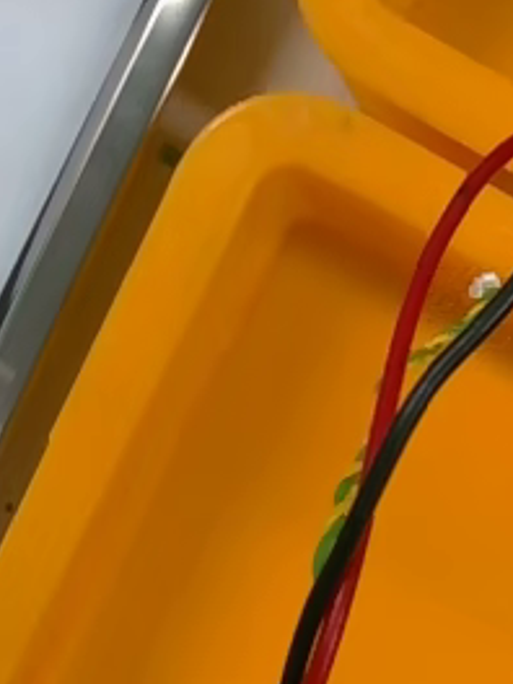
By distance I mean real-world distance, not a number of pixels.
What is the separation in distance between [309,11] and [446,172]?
0.043m

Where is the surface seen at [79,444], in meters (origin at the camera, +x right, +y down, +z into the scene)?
(-0.040, 0.023, 0.230)

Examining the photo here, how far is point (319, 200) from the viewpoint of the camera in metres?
0.244

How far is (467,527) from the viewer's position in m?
0.285

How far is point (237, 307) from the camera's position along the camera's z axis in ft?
0.936

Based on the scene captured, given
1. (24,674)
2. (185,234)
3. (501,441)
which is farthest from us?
(501,441)

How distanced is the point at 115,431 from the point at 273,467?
0.073 m

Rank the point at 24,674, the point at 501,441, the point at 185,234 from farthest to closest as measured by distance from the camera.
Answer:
the point at 501,441, the point at 24,674, the point at 185,234

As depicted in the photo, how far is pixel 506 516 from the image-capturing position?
28.4 cm

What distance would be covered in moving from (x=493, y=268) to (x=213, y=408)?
0.101 metres

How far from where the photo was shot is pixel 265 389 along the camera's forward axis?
11.43 inches

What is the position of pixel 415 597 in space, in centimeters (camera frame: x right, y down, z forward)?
(4.6, 7.3, 28.7)

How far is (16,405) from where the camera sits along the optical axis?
0.268m

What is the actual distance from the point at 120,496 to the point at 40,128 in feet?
0.357

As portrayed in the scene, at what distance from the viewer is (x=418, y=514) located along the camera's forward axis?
0.287 metres

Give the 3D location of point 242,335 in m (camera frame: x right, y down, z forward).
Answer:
(-0.004, -0.001, 0.290)

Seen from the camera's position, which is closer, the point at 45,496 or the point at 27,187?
the point at 45,496

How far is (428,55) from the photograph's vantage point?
0.219 meters

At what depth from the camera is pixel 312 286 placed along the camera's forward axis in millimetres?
288

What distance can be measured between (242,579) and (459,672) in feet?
0.227

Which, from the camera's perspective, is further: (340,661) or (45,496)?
(340,661)

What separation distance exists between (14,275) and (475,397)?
0.133 metres
